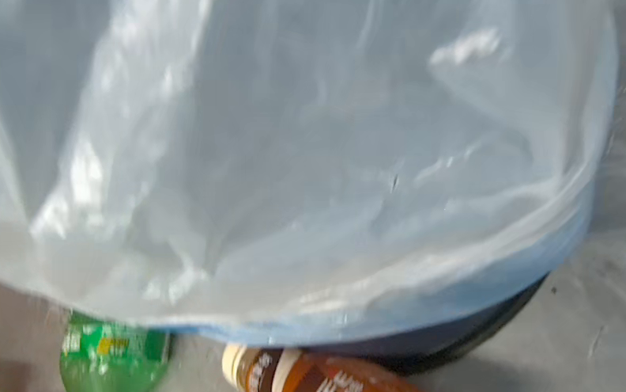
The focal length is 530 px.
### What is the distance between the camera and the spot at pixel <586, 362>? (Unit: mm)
249

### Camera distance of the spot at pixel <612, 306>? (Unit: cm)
25.2

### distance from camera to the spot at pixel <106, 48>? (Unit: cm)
10.0

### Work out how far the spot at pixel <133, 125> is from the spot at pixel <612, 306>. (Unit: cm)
24.4

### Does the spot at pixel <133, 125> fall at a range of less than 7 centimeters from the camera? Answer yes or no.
no

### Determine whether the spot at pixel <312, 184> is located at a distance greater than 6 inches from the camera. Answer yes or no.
no

